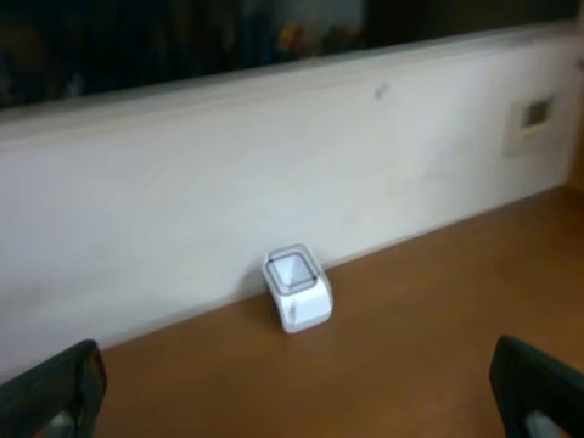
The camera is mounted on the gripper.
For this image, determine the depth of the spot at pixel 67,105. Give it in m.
The camera is 0.538 m from the spot at pixel 67,105.
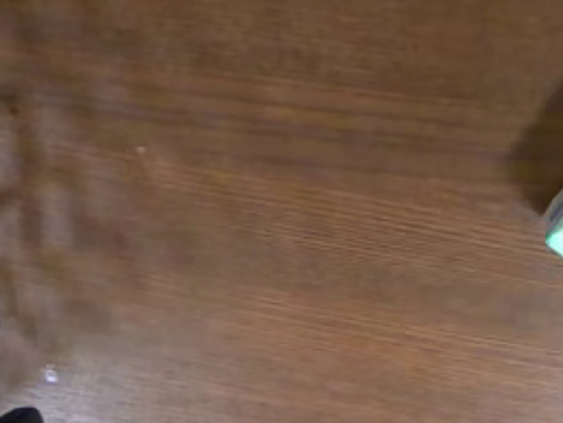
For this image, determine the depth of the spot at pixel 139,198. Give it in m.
The camera is 0.292 m from the spot at pixel 139,198.
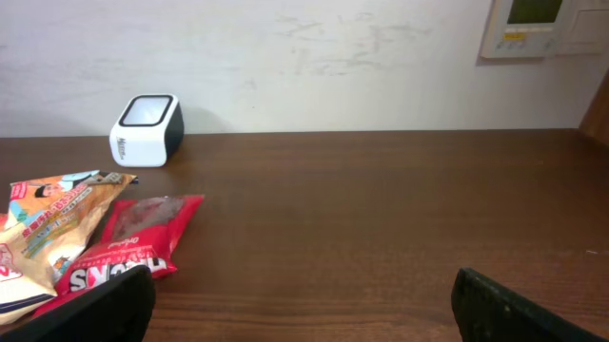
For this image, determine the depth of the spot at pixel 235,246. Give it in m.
The camera is 0.346 m from the spot at pixel 235,246.
